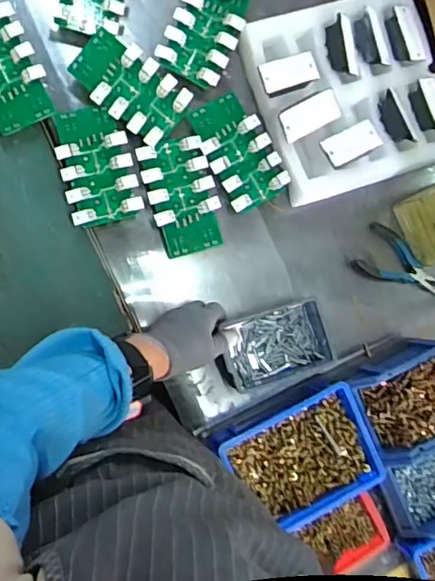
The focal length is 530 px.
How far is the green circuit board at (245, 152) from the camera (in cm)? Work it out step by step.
Edge pixels: (214, 99), (266, 202)
Real span: about 16.2 cm
Span in pixels = sqrt((266 - 214)^2 + (202 - 99)^2) = 115 px
Distance = focal length * real span / span in pixels = 530 * 16.2 / 115 = 74.7 cm
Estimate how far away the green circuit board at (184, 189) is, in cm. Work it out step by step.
Edge pixels: (166, 141), (200, 251)
Real span: about 15.8 cm
Span in pixels = sqrt((200 - 166)^2 + (251 - 141)^2) = 115 px
Distance = focal length * real span / span in pixels = 530 * 15.8 / 115 = 72.8 cm
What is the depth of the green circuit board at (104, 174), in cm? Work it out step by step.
Edge pixels: (81, 108), (111, 223)
Real span: about 16.1 cm
Span in pixels = sqrt((111 - 81)^2 + (223 - 108)^2) = 119 px
Distance = focal length * real span / span in pixels = 530 * 16.1 / 119 = 71.7 cm
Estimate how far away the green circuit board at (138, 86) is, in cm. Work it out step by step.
Edge pixels: (82, 48), (178, 123)
Real span: about 16.6 cm
Span in pixels = sqrt((178 - 82)^2 + (123 - 48)^2) = 122 px
Distance = focal length * real span / span in pixels = 530 * 16.6 / 122 = 72.1 cm
